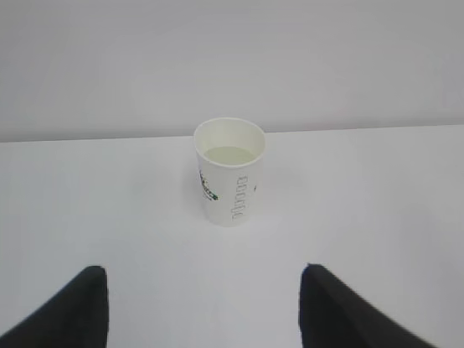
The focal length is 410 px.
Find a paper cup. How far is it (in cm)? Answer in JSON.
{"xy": [229, 170], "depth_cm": 42.8}
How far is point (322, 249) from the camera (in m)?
0.484
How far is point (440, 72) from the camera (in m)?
0.609
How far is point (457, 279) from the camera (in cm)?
44.8
